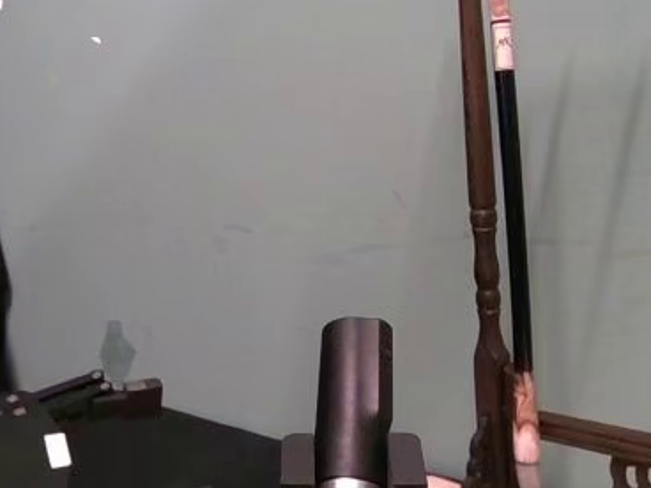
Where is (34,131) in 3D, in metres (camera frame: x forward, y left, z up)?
(0.746, 0.315, 0.122)

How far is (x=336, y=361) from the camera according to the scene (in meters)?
0.172

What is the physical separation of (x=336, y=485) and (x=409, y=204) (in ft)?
1.142

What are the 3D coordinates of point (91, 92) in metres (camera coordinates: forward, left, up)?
(0.673, 0.228, 0.148)

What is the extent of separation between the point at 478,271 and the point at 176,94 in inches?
14.13

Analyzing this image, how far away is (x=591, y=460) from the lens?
0.406 meters

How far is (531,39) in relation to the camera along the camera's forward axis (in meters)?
0.423

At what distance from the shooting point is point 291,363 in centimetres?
57.9

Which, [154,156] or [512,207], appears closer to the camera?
[512,207]

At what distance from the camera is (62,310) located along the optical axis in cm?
78.8

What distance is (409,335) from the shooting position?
50.7 centimetres

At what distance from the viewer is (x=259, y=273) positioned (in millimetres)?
585

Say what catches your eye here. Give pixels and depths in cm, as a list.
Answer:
- marker (354, 412): 16.5 cm

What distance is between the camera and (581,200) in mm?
426

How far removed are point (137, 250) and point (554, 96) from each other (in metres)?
0.426

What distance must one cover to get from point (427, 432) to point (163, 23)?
0.401 meters

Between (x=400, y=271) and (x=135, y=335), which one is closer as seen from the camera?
(x=400, y=271)
